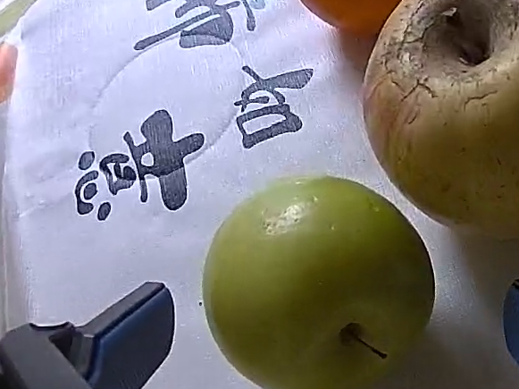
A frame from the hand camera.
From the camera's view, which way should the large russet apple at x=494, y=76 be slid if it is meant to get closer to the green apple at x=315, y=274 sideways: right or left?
left
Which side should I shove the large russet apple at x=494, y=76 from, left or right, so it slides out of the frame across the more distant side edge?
right
